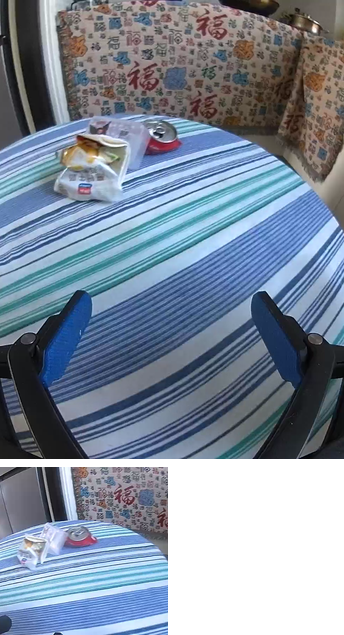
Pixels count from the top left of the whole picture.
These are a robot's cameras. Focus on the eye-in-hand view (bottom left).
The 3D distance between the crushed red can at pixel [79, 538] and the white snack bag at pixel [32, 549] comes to 105 mm.
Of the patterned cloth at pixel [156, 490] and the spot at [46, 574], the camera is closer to the spot at [46, 574].
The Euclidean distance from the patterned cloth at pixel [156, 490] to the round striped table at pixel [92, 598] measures 709 mm.
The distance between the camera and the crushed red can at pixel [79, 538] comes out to 347 mm.
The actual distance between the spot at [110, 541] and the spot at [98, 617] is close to 214 mm.
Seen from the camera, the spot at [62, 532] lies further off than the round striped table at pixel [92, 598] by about 121 mm.
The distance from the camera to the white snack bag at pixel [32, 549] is 321 mm.
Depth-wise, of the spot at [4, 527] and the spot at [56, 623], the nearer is the spot at [56, 623].
